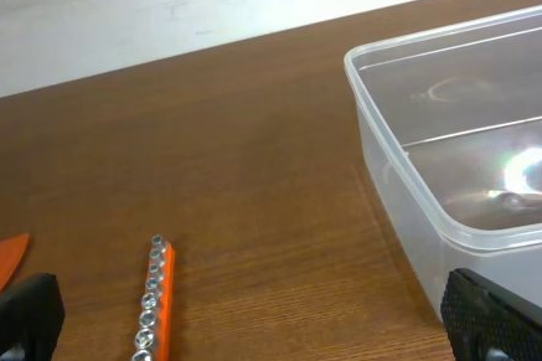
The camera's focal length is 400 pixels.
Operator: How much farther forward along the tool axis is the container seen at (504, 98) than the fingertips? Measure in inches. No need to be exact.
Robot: Around 9 inches forward.
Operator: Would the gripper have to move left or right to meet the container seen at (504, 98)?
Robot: I'm going with right.
